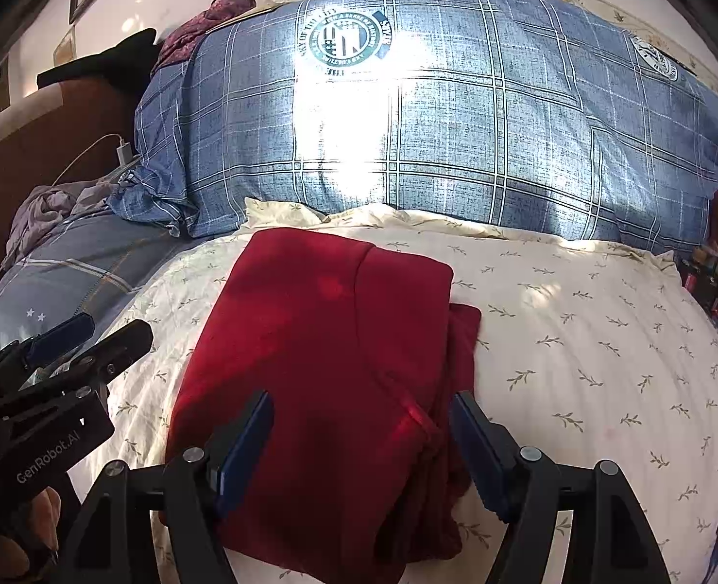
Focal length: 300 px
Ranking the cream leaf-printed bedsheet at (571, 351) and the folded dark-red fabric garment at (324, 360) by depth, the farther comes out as the cream leaf-printed bedsheet.
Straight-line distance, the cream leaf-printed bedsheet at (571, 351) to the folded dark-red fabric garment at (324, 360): 21cm.
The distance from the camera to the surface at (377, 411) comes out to 14cm.
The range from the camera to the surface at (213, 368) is 17cm.
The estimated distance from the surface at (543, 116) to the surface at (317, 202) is 38cm.
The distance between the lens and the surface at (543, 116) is 32cm.
